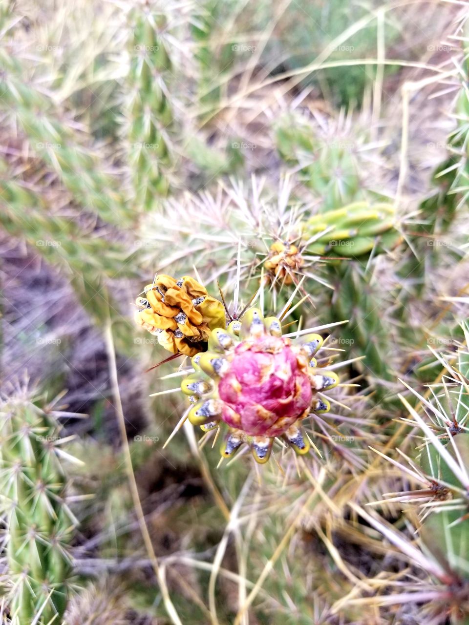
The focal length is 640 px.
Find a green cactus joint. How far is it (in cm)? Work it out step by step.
Position in the image: (149, 108)
Edge pixels: (147, 10), (149, 207)
Apparent size = sqrt((149 - 147)**2 + (207 - 10)**2) = 197 px
True size ~ 9.3 cm
Distance from the camera = focal length * true size / apparent size = 640 * 9.3 / 197 = 30.2 cm
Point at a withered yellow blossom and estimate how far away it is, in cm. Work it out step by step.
Position in the image: (180, 314)
Edge pixels: (138, 297), (223, 328)
Apparent size = sqrt((223 - 138)**2 + (328 - 297)**2) = 90 px
True size ~ 2.5 cm
Distance from the camera = focal length * true size / apparent size = 640 * 2.5 / 90 = 17.8 cm
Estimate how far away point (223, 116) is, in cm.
40.5
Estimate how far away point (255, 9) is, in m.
0.42
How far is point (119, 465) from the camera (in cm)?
32.7
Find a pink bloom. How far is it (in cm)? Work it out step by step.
Position in the image: (265, 386)
Edge pixels: (256, 435), (273, 337)
Apparent size = sqrt((273 - 256)**2 + (435 - 337)**2) = 99 px
True size ~ 2.3 cm
Distance from the camera = focal length * true size / apparent size = 640 * 2.3 / 99 = 14.9 cm
